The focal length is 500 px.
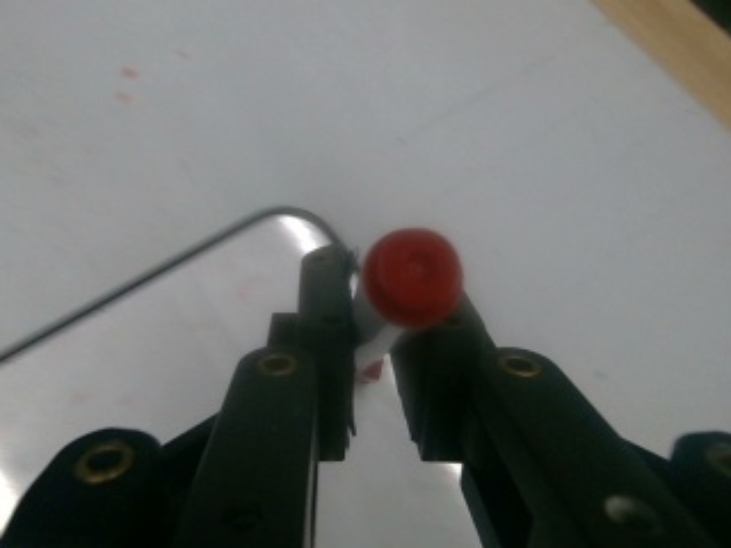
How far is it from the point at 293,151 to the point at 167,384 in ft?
0.33

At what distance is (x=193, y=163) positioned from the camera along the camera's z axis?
0.605ft

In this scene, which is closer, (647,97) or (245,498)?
(245,498)

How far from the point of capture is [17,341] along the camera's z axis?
0.480 ft

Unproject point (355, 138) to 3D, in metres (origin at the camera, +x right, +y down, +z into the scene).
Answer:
(-0.005, -0.056, 0.206)

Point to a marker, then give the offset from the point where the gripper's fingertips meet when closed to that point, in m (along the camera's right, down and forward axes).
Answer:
(412,277), offset (0.006, -0.006, -0.041)

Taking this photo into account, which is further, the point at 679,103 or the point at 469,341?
the point at 679,103

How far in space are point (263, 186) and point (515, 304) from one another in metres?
0.11

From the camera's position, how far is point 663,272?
0.713 ft

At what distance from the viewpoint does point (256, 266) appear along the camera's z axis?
17.2 cm

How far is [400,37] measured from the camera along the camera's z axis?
0.770ft

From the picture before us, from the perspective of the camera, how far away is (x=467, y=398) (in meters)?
0.08

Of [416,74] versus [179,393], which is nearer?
[179,393]

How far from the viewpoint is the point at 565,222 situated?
21.5cm

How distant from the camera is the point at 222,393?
0.15 m

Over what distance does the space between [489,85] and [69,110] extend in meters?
0.18

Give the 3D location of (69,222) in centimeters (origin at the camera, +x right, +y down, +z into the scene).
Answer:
(-10.3, -1.8, 16.5)

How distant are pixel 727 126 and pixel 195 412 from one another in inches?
12.13
